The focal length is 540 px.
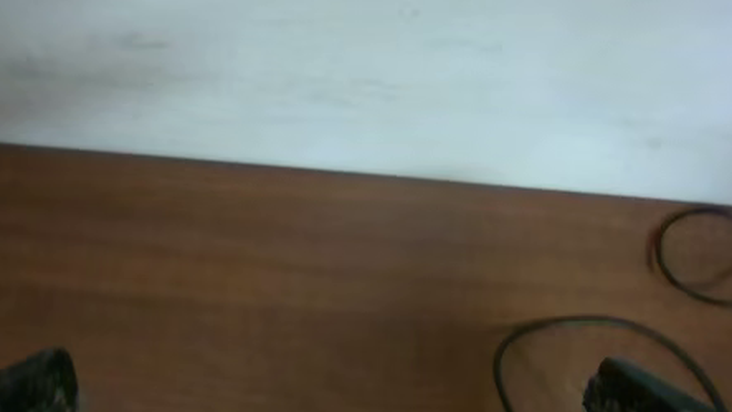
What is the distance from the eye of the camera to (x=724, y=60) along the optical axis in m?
0.40

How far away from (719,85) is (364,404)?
39.1cm

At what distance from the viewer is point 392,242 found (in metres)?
0.55

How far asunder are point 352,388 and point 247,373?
0.10 meters

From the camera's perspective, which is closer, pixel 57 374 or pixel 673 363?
pixel 57 374

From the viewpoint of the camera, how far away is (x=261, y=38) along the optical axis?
41.1 centimetres

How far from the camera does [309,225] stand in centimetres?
55.0

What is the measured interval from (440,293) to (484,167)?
0.14 m

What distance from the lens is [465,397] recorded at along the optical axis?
19.02 inches

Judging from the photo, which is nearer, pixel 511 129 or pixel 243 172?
pixel 511 129

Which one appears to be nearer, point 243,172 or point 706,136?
point 706,136

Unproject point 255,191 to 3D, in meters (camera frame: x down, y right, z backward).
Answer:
(-0.016, -0.118, -0.564)

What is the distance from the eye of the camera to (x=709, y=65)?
40.9cm

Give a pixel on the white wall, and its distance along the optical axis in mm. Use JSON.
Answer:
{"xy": [309, 27], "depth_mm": 397}

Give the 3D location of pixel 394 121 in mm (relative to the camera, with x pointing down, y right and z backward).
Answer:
(-78, 25, -497)

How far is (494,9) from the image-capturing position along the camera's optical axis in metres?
0.37

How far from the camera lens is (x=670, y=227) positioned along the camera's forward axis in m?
0.58

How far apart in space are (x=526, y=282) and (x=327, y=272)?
0.642 ft
